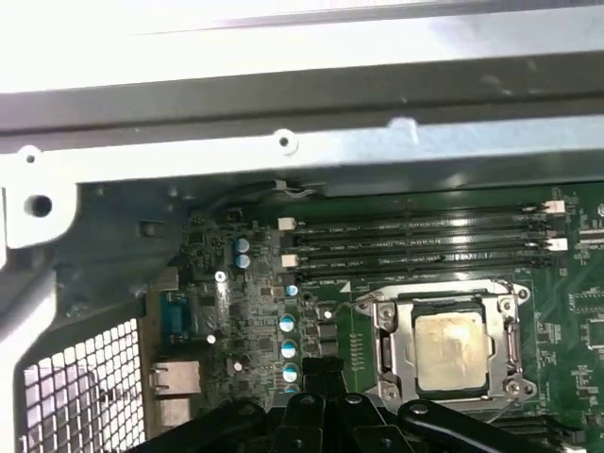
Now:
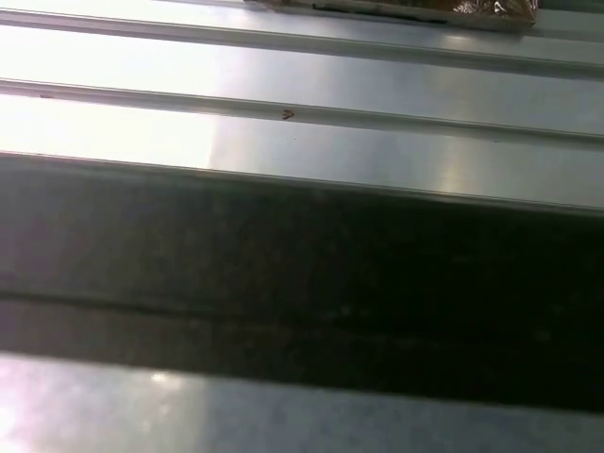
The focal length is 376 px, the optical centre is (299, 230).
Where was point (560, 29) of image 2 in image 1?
out of view
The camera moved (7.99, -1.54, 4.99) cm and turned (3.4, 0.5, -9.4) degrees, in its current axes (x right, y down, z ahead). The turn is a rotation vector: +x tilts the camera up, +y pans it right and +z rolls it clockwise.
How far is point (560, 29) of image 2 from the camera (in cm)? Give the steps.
Match in image 1: out of view, so can't triangulate
Depth ≈ 20.6 cm
